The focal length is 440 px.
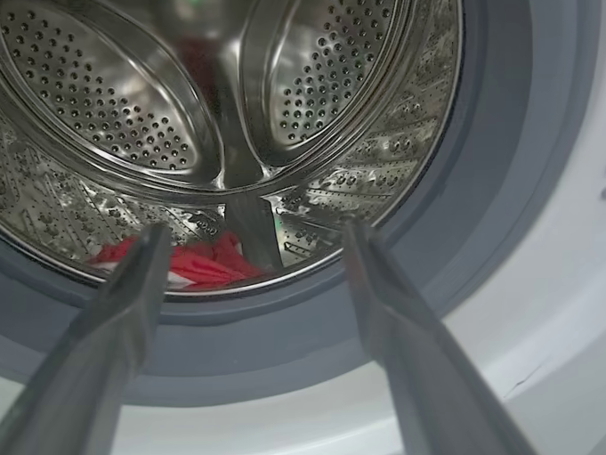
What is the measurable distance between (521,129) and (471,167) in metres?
0.041

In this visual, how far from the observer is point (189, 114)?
0.551 metres

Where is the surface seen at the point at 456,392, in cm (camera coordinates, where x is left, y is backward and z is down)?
(-2.2, -6.6, 2.4)

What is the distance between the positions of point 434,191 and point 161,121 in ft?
1.351

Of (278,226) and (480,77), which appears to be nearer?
(480,77)

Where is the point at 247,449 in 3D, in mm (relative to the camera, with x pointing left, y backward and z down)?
(39, -313, 157)

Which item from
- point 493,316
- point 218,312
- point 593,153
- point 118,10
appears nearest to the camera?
point 593,153

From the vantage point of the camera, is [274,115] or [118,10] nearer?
[118,10]

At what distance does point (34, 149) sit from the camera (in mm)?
488

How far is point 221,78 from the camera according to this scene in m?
0.529

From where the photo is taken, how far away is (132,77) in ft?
1.681

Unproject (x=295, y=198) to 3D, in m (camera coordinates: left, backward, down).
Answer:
(0.010, -0.593, -0.041)

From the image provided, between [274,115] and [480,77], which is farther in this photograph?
[274,115]

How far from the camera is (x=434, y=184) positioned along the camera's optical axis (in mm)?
259

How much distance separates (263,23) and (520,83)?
15.43 inches

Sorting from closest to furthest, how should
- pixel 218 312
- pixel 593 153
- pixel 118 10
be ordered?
pixel 593 153, pixel 218 312, pixel 118 10

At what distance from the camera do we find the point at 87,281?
0.305 metres

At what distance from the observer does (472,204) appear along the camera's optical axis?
0.746 feet

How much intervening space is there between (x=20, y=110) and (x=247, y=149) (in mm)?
287

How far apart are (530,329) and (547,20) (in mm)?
184

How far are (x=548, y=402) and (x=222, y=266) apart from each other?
0.251m

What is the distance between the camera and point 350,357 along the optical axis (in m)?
0.266

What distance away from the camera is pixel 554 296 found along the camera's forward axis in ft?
0.854
